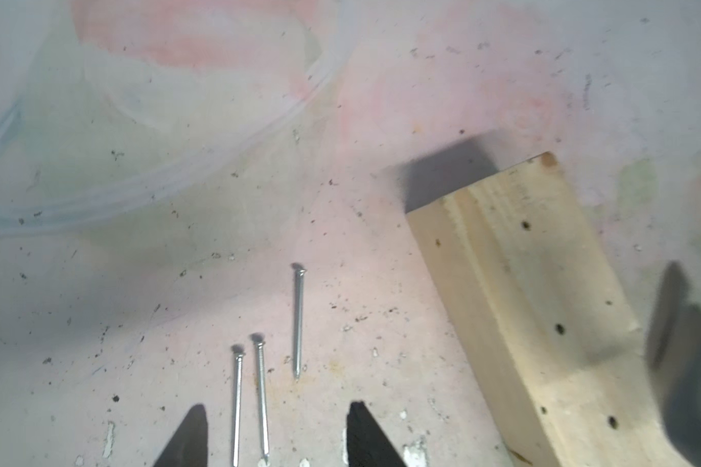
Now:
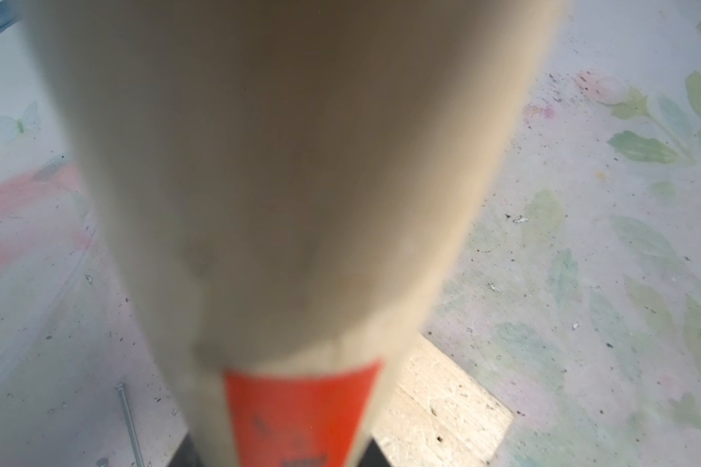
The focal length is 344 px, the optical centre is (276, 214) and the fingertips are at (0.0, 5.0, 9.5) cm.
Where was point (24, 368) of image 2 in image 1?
[199, 193]
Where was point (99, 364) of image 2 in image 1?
[281, 234]
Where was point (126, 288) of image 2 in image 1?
[335, 169]
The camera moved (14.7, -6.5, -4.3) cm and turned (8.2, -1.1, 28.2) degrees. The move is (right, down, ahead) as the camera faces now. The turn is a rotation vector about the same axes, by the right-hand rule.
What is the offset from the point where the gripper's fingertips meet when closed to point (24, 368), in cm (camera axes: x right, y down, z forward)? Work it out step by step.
Same point in image 1: (199, 193)
Lens distortion: small
Corrected for the turn = (199, 193) rotated by (-8.2, 1.1, -28.2) degrees = (216, 278)
Parallax in x = 216 - 24 = 192 px
Pixels from centre = 216 - 276 = -60 px
Depth = (focal length × move right - pixels from centre × move ahead) / parallax = (344 × 14.7 - (-60) × (-4.3)) / 192 = (5056.8 - 258) / 192 = 4798.8 / 192 = 25.0 cm
Right of the camera ≈ -18.3 cm
Down from the camera ≈ 10.4 cm
From the fingertips = (right, down, depth) - fingertips = (-18.3, 10.4, 25.0) - (0.0, 5.0, 9.5) = (-18.3, 5.4, 15.5) cm
Between the fingers? no
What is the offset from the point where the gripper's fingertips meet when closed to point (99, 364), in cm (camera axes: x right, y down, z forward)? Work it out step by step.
Same point in image 1: (281, 234)
Lens distortion: small
Corrected for the turn = (281, 234) rotated by (-8.2, 1.1, -28.2) degrees = (309, 276)
Parallax in x = 309 - 99 = 210 px
Pixels from centre = 309 - 276 = 33 px
Depth = (focal length × move right - pixels from centre × move ahead) / parallax = (344 × 14.7 - 33 × (-4.3)) / 210 = (5056.8 - (-141.9)) / 210 = 5198.7 / 210 = 24.8 cm
Right of the camera ≈ -12.8 cm
Down from the camera ≈ 10.1 cm
From the fingertips = (right, down, depth) - fingertips = (-12.8, 10.1, 24.8) - (0.0, 5.0, 9.5) = (-12.8, 5.1, 15.3) cm
Between the fingers? no
